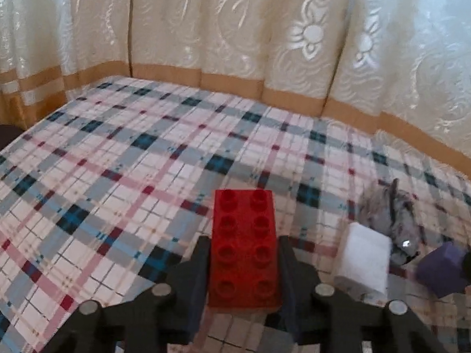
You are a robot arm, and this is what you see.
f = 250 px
The camera's distance to the plaid cloth comes out to 174 mm.
A gripper closing on the red studded building brick needs an opening of about 29 mm.
Of the purple block and the red studded building brick, the more distant from the viewpoint is the purple block.
